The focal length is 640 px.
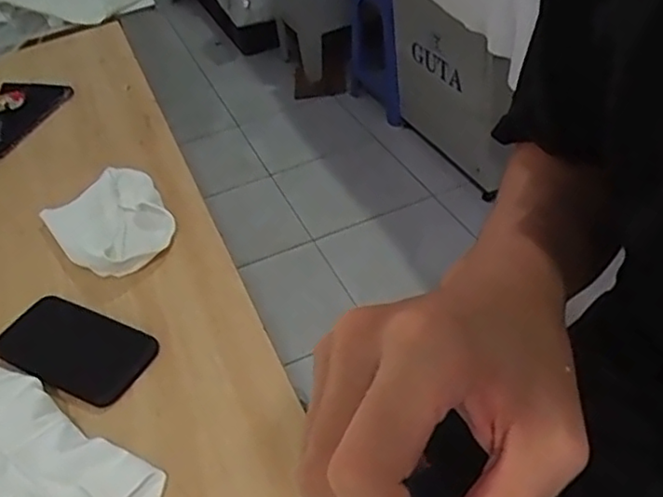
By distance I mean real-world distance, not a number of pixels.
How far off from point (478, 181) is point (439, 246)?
246mm

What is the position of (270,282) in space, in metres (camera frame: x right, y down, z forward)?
(-0.172, 0.096, 1.811)

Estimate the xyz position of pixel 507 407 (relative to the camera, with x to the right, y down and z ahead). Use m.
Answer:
(0.061, 0.055, 0.223)

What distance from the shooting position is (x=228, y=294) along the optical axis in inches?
24.35

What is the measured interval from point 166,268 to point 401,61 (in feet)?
5.291

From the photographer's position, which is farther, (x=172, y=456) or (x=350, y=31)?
(x=350, y=31)

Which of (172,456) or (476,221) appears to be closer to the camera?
(172,456)

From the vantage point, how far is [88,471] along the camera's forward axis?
1.579 ft

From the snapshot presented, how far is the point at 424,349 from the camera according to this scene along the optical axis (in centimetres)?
20.8

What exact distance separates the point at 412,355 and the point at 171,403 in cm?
37.3

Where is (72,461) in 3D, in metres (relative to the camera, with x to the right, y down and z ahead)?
(-0.197, 0.161, 0.482)

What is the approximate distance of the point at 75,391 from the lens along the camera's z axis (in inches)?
21.39

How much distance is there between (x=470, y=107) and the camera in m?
1.851

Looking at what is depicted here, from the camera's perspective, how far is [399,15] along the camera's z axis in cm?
198.6

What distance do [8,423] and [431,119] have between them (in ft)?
5.569

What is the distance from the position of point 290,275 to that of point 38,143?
0.963 meters

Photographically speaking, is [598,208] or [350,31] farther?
[350,31]

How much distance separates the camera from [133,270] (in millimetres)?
659

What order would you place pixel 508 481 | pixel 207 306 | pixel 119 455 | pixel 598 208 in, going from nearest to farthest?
pixel 508 481
pixel 598 208
pixel 119 455
pixel 207 306

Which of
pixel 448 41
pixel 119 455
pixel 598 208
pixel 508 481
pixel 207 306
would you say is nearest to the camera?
pixel 508 481

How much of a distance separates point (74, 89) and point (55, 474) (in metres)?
0.697

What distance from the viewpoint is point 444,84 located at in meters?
1.939

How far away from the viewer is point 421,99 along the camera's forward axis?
2047 mm
